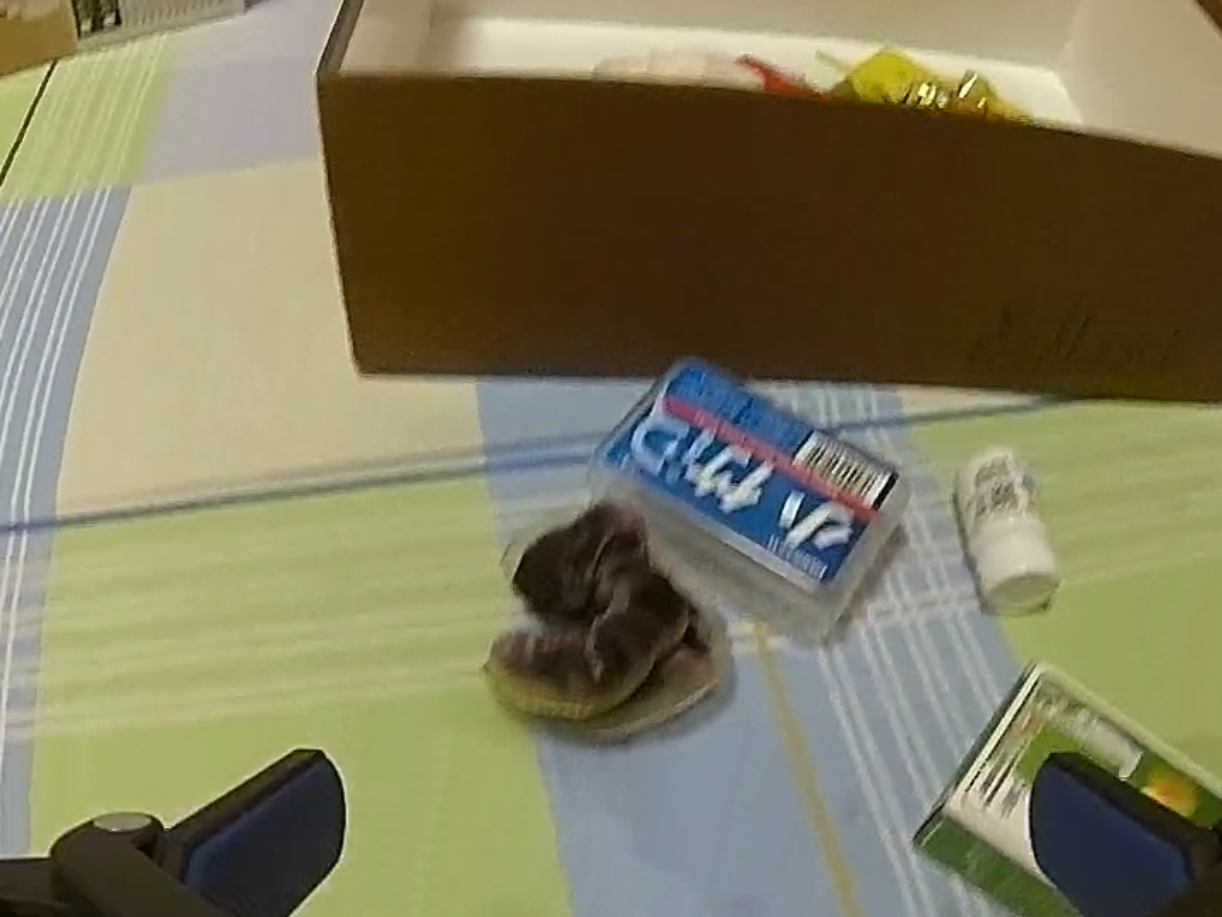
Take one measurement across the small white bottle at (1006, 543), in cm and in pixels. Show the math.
Actual size ≈ 5.3 cm
Edge pixels: (975, 456), (1031, 614)
Apparent size = sqrt((1031 - 975)^2 + (614 - 456)^2) = 168 px
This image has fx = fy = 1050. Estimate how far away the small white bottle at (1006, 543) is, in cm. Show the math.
Distance = focal length * actual size / apparent size = 1050 * 5.3 / 168 = 33.1 cm
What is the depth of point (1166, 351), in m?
0.36
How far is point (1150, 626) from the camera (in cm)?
32.5
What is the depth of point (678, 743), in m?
0.28
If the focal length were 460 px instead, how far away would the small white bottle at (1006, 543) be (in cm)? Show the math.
Distance = focal length * actual size / apparent size = 460 * 5.3 / 168 = 14.5 cm
